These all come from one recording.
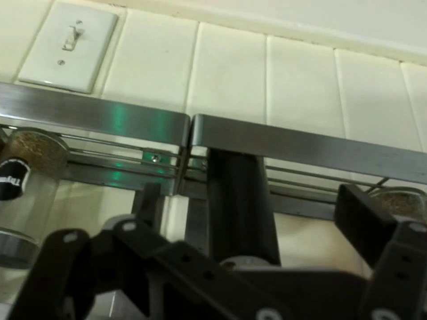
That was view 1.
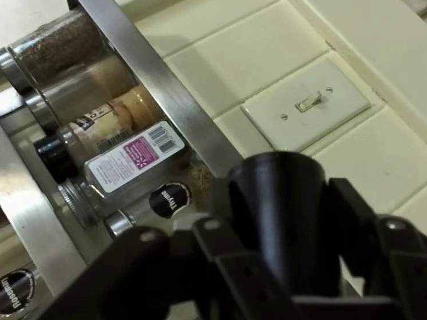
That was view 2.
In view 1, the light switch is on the left.
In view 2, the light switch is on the right.
